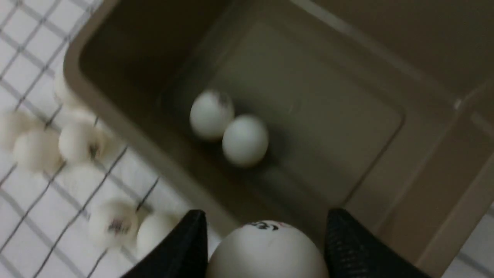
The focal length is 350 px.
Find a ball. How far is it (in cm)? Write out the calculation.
Location: (246, 136)
Edge pixels: (236, 165), (255, 116)
Span in pixels = √((255 - 236)² + (165 - 116)²) = 53 px
Real span ≈ 4.4 cm
Depth = focal length × real span / span in pixels = 350 × 4.4 / 53 = 29.1 cm
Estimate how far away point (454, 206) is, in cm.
19.2
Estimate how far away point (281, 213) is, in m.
0.29
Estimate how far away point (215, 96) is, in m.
0.30
